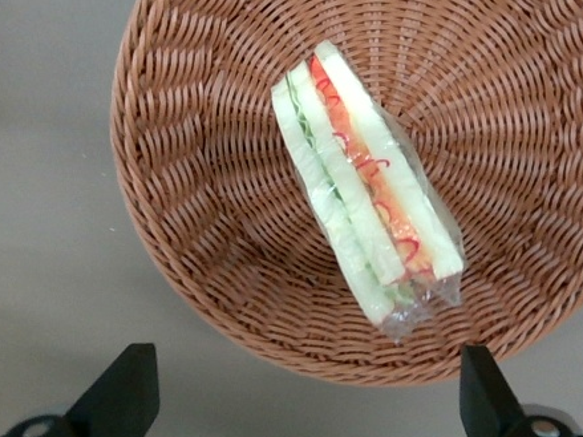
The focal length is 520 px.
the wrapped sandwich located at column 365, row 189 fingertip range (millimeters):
91
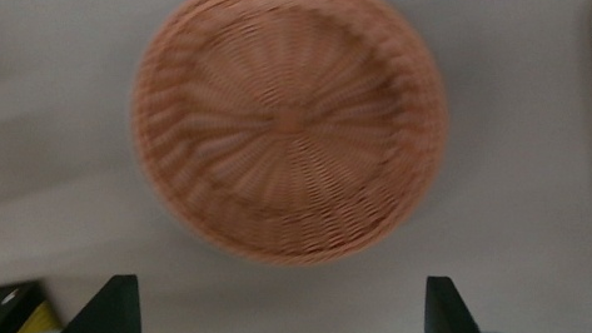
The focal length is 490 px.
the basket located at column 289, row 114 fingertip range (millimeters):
337
